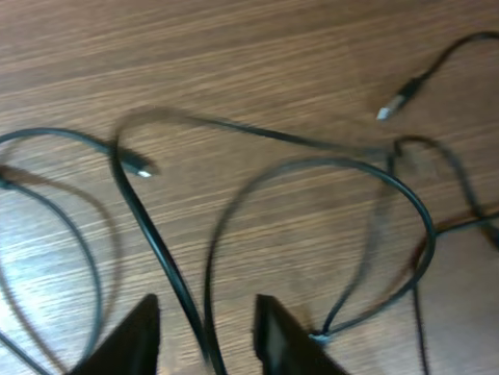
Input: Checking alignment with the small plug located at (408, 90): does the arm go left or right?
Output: Right
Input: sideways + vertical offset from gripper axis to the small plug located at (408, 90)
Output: Right by 12.7 cm; up by 3.8 cm
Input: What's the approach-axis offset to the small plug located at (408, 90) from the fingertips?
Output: About 15.4 cm
